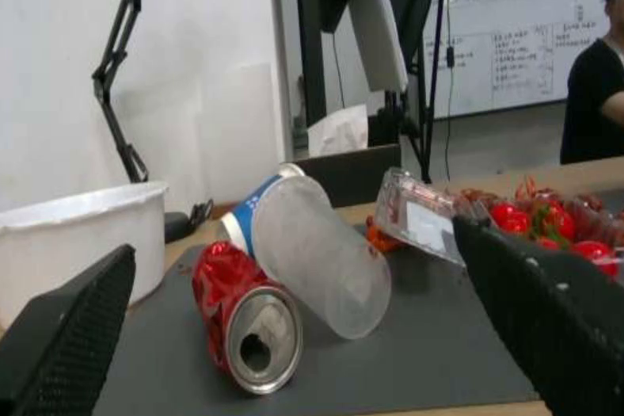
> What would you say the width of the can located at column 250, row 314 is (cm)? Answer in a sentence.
The true width of the can located at column 250, row 314 is 6.4 cm.
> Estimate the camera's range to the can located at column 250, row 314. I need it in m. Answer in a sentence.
From where the picture was taken, the can located at column 250, row 314 is about 0.248 m away.
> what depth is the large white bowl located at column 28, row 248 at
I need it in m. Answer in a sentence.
The camera sees the large white bowl located at column 28, row 248 at a depth of 0.363 m.
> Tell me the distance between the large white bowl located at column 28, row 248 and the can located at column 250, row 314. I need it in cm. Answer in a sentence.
From the large white bowl located at column 28, row 248 to the can located at column 250, row 314 it is 24.1 cm.
